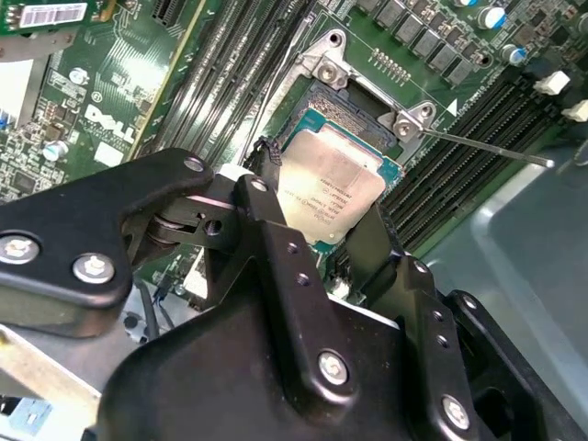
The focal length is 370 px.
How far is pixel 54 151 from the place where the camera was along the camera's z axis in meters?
0.189

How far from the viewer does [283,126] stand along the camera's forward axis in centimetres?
18.3

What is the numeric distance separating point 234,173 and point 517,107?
0.460ft

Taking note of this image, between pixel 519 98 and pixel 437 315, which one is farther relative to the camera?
pixel 519 98

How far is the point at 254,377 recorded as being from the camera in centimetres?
6.2

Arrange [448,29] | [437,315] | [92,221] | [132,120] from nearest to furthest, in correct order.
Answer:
[92,221], [437,315], [448,29], [132,120]

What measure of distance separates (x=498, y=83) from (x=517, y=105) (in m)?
0.015

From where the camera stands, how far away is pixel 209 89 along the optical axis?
0.174 metres

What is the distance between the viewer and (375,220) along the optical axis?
0.149 metres

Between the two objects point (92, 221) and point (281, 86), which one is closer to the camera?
point (92, 221)

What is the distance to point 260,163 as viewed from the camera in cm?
13.8

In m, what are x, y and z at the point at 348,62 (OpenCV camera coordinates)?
(0.026, -0.072, 0.168)

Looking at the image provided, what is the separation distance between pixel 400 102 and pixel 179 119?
0.358 feet

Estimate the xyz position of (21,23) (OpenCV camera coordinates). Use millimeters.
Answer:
(-82, -59, 109)

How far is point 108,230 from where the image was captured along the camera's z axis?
72 mm

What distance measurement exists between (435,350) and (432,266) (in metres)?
0.143

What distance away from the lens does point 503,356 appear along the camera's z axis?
98 millimetres

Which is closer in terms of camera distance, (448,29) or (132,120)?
(448,29)

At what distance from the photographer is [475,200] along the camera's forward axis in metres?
0.201

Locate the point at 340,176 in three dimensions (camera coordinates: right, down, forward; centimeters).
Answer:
(1.9, -1.7, 14.8)

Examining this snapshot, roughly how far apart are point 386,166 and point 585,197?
0.090m

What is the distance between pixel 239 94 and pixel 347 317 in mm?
127

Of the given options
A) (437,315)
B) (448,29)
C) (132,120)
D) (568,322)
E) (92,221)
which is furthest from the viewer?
(132,120)
